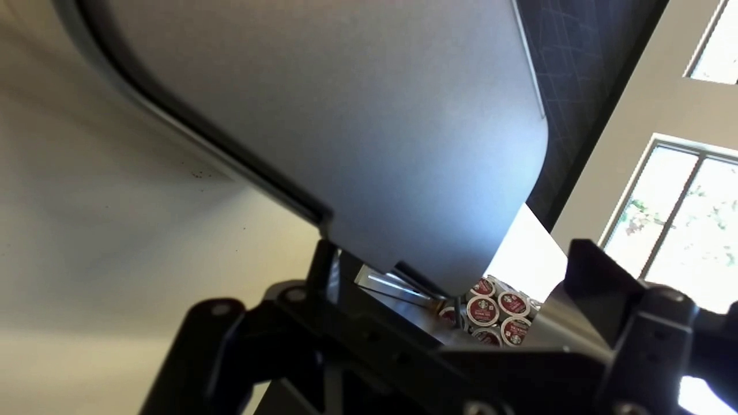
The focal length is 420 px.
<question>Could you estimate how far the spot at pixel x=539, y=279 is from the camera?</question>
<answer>About 1.13 m</answer>
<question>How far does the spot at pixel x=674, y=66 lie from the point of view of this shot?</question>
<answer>About 3.67 m</answer>
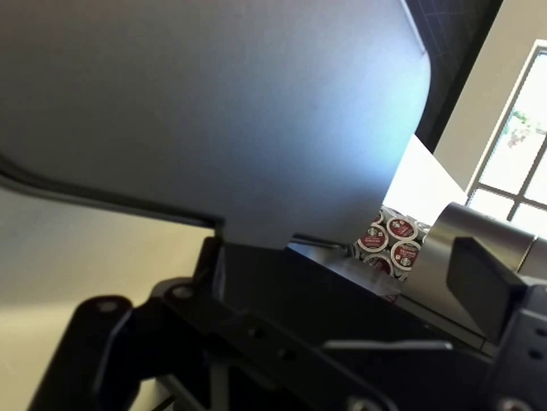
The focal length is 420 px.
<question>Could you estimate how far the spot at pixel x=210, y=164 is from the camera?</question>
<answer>About 0.12 m</answer>
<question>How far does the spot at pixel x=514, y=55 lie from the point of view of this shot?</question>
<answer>About 3.62 m</answer>
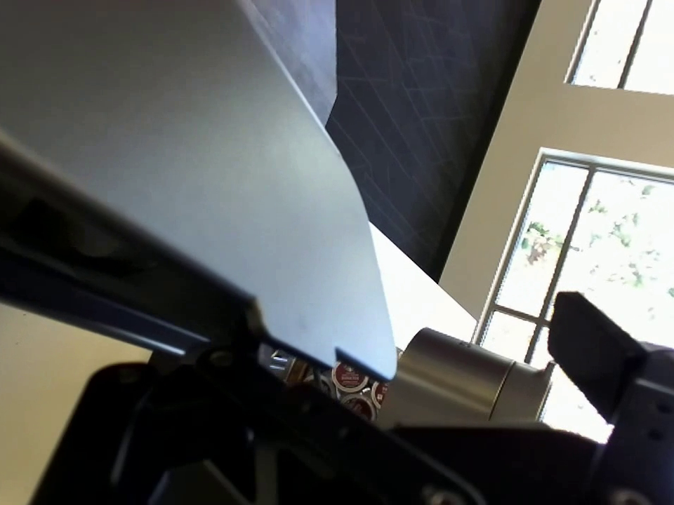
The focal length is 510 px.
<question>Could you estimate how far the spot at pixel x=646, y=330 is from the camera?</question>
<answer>About 3.50 m</answer>
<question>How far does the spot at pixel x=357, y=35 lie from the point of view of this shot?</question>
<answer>About 2.27 m</answer>
